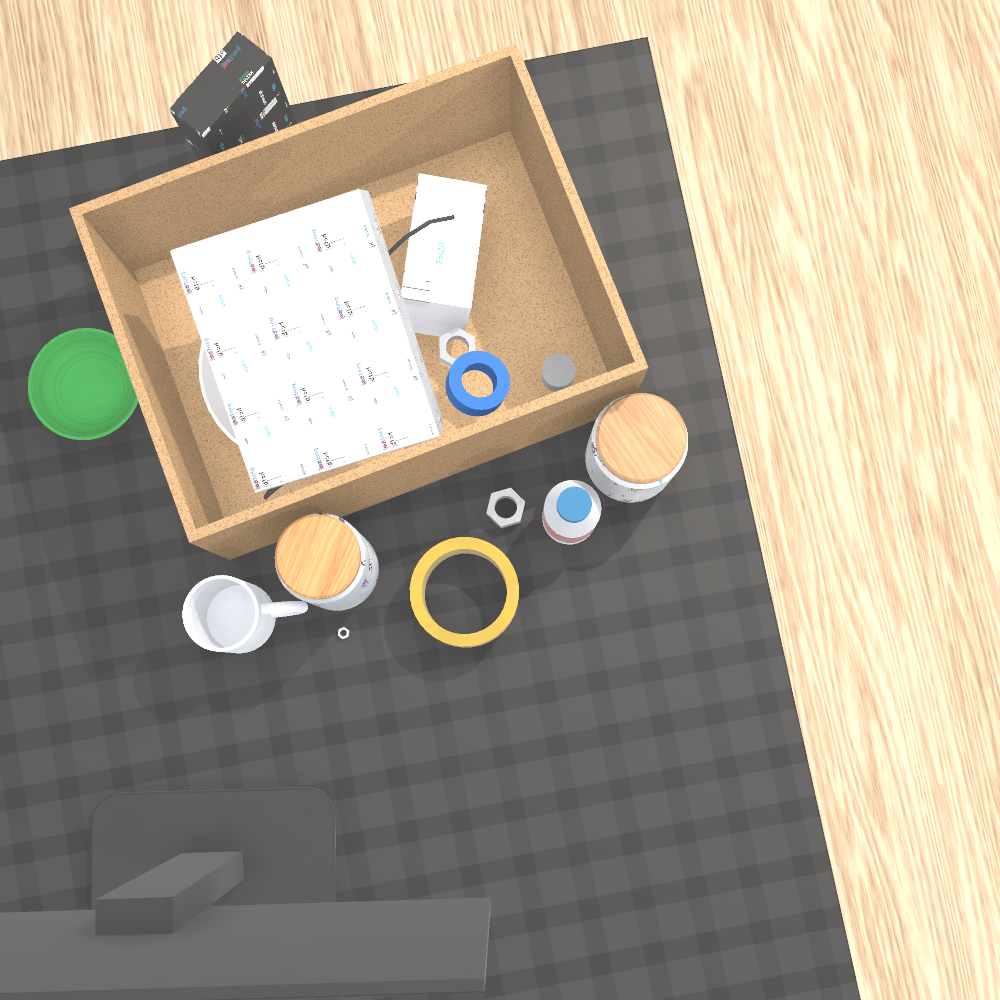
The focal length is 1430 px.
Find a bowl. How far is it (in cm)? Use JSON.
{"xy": [81, 385], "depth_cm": 134.0}
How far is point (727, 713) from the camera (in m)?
1.30
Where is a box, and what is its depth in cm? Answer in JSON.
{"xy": [309, 340], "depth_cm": 114.8}
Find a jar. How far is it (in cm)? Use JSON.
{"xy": [636, 447], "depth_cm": 121.3}
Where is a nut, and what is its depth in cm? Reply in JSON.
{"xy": [454, 336], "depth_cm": 128.6}
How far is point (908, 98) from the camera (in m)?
2.31
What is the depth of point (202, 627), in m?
1.28
